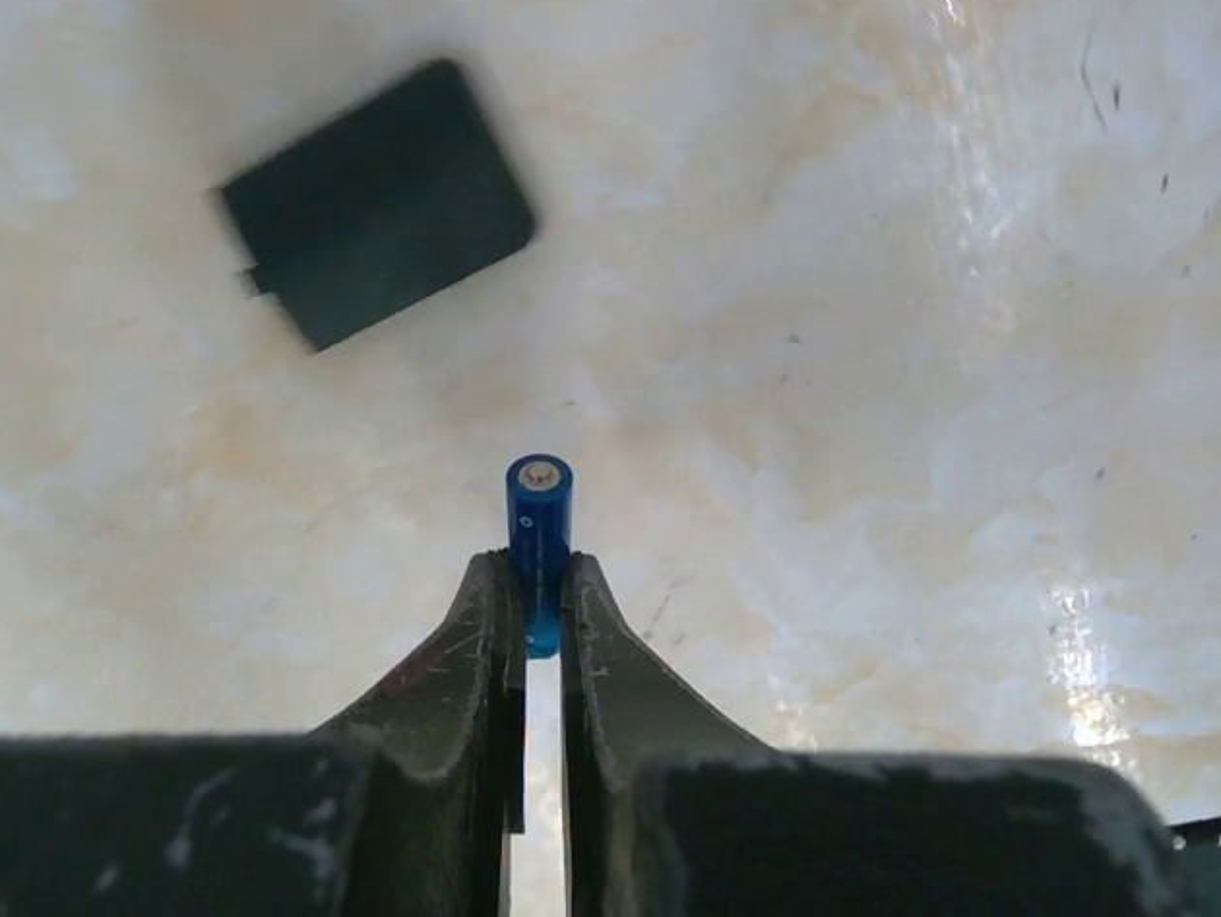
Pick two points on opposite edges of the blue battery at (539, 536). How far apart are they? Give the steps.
Real size ~ 3.3 cm
Edge pixels: (539, 454), (539, 658)
Apparent size = 658 - 454 = 204 px
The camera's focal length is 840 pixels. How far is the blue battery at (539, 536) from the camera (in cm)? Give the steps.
Distance from the camera = focal length * real size / apparent size = 840 * 3.3 / 204 = 13.6 cm
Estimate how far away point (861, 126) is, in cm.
15.4
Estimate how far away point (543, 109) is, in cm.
15.8
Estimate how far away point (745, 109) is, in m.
0.155
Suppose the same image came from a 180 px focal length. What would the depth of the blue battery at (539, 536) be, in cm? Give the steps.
Distance from the camera = focal length * real size / apparent size = 180 * 3.3 / 204 = 2.9 cm
